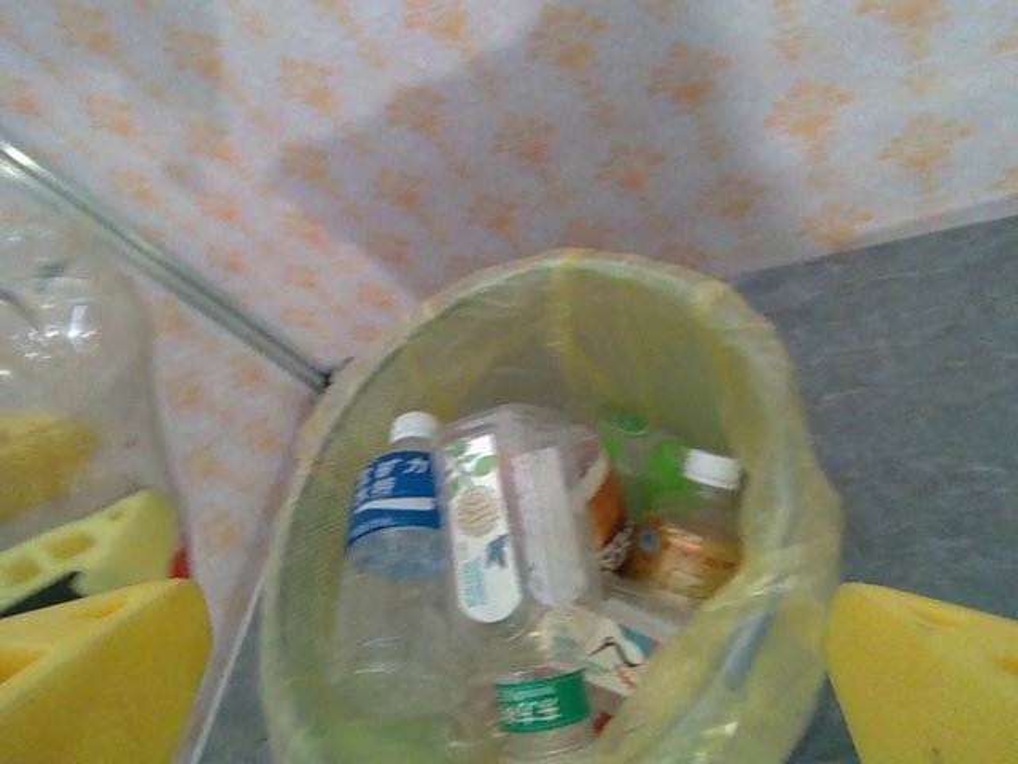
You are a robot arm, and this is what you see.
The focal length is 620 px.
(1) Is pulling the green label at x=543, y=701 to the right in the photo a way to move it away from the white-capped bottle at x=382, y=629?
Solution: yes
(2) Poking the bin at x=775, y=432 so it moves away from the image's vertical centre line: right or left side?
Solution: left
